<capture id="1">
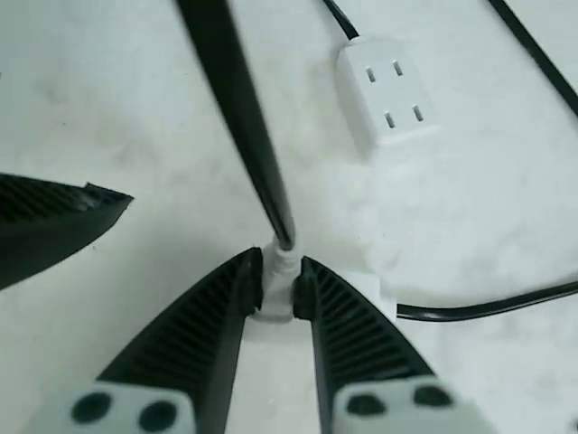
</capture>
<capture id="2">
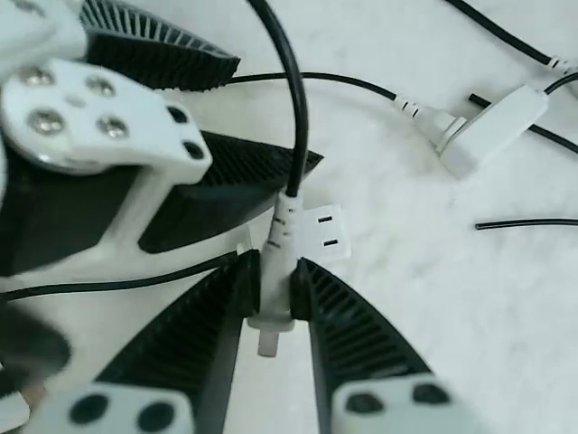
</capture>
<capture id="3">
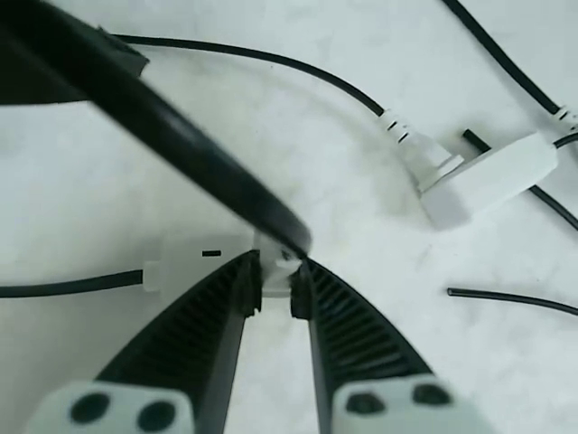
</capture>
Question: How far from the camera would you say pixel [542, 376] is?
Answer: Around 0.173 m

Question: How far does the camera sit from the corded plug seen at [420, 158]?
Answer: Around 0.184 m

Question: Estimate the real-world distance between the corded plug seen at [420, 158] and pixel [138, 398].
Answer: Around 0.151 m

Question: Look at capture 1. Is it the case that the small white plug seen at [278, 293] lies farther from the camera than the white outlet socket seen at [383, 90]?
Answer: No

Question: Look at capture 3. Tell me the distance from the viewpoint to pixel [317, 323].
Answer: Around 0.102 m

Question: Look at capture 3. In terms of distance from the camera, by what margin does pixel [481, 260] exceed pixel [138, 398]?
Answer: Around 0.111 m

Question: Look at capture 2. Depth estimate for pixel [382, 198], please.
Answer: Around 0.227 m

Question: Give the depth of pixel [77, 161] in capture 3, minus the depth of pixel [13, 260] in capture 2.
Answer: 0.090 m

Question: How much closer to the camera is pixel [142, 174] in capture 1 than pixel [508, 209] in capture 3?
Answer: 0.037 m

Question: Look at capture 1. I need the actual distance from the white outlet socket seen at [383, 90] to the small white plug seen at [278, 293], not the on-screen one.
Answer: Around 0.094 m

